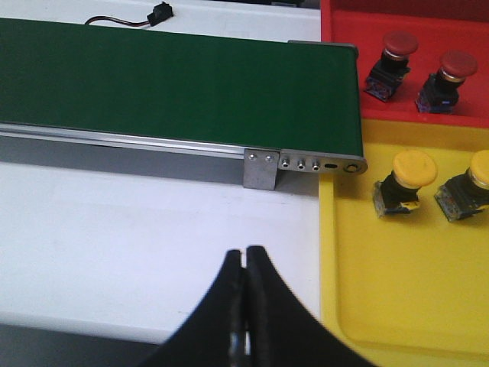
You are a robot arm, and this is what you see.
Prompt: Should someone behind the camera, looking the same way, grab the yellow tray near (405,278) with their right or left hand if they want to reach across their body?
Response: left

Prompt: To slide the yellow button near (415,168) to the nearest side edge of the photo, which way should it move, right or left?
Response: right

